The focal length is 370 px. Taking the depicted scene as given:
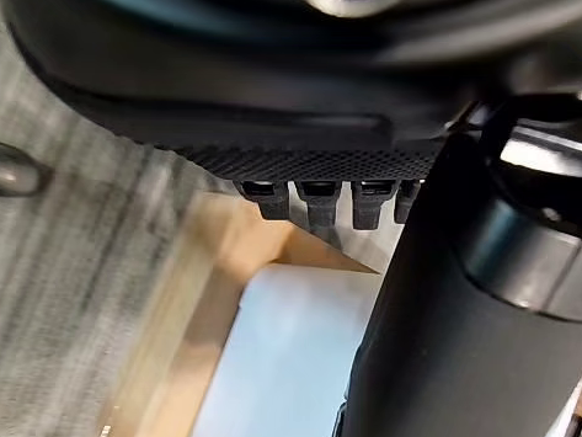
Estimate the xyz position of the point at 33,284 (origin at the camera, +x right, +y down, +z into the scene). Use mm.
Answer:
(-332, 90, 538)

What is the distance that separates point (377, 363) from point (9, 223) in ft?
1.914

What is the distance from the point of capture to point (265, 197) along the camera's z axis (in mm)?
150

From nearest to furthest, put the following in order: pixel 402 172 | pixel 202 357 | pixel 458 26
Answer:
pixel 458 26 < pixel 402 172 < pixel 202 357

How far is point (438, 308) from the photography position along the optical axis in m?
0.052

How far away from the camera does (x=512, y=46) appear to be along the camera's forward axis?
40 mm

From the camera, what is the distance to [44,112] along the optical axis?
525mm

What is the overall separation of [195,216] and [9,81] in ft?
0.836

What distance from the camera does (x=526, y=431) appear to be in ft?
0.176

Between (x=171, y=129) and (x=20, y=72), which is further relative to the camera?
(x=20, y=72)

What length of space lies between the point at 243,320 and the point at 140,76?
17.15 inches

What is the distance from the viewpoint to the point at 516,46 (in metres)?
0.040

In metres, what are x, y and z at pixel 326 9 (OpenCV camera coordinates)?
(0.004, -0.022, 0.042)

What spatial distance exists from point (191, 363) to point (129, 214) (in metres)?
0.235

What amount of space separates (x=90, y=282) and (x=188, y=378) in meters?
0.208

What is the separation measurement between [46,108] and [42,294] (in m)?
0.238

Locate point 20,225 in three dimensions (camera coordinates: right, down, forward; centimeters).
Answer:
(-33.6, 1.2, 52.7)

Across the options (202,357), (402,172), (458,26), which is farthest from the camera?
(202,357)

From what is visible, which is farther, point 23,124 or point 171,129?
point 23,124

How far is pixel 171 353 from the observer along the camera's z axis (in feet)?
1.517

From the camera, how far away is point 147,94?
0.053 m

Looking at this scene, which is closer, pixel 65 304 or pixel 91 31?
pixel 91 31

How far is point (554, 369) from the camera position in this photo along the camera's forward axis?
0.160 feet
